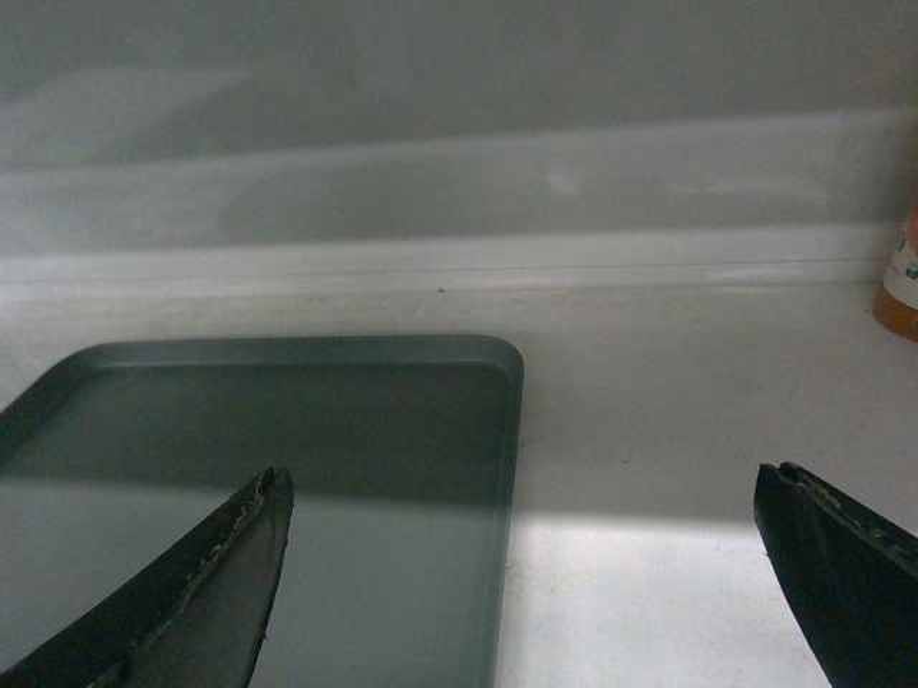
Query: The tray: does the gripper go up or down in its camera picture to point straight at it?
Result: down
Query: Can you tell how far the tray is from the camera, in inches?
Result: about 11.4 inches
Query: How much lateral travel brings the tool tip in line with the tray, in inches?
Result: 1.1 inches to the left
